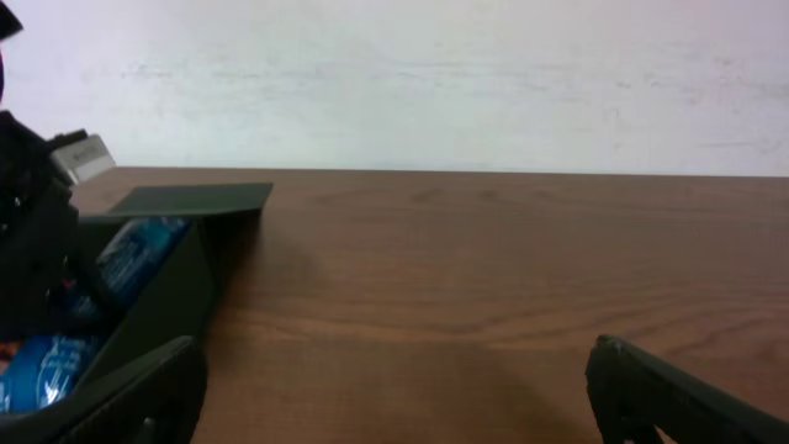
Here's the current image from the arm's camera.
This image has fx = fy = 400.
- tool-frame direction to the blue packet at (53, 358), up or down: down
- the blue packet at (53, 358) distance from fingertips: 22.4 cm
